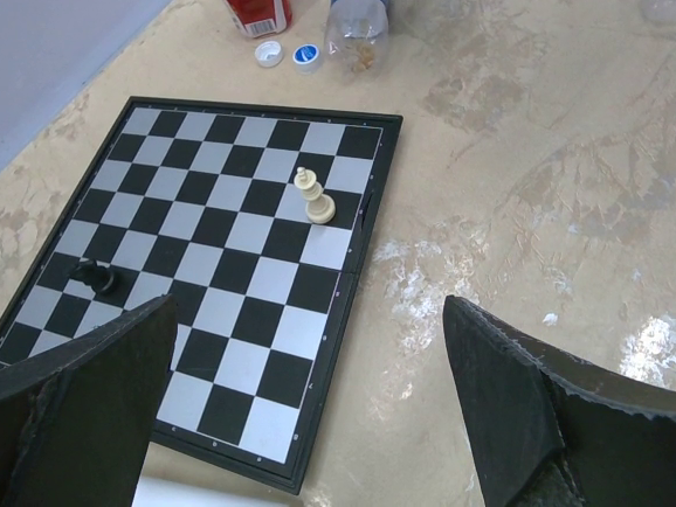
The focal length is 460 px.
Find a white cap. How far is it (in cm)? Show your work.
Location: (307, 57)
Opposite edges: (292, 58), (322, 58)
Size in the image = 322 − 292 = 30 px
Actual size ≈ 3.2 cm
Depth = focal length × actual size ÷ size in the image = 460 × 3.2 ÷ 30 = 49.1 cm
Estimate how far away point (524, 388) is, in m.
0.087
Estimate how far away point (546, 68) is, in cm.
43.1
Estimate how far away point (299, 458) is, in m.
0.304
